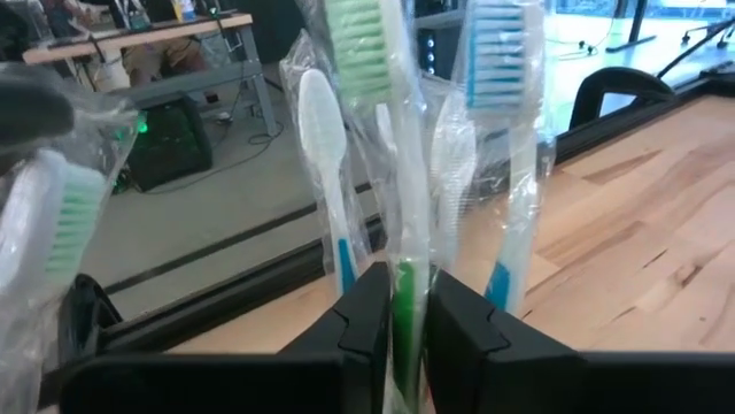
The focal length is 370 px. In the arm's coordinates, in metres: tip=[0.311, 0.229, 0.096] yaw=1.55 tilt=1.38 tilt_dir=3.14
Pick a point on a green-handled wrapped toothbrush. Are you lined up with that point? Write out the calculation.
Green-handled wrapped toothbrush: pixel (411, 173)
Where the gripper would land if it went straight down: (404, 275)
Error right in the picture ≈ 0.003 m
Error up in the picture ≈ -0.011 m (measured in the arm's xy plane; from this camera angle, the point appears above the landing spot)
Picture right, in the arm's axes = (cos(yaw), sin(yaw)) = (cos(1.55), sin(1.55)) = (0.021, 1.000)
Picture up, in the arm's axes = (-sin(yaw), cos(yaw)) = (-1.000, 0.021)
Move = error right × picture right + error up × picture up = 0.003 × (0.021, 1.000) + (-0.011) × (-1.000, 0.021) = (0.011, 0.003) m
Goal = tip + move = (0.311, 0.229) + (0.011, 0.003) = (0.322, 0.232) m
Distance to move = √(0.011² + 0.003²) = 0.011 m
Lined up (within 0.02 m)? 0.011 < 0.02, so yes
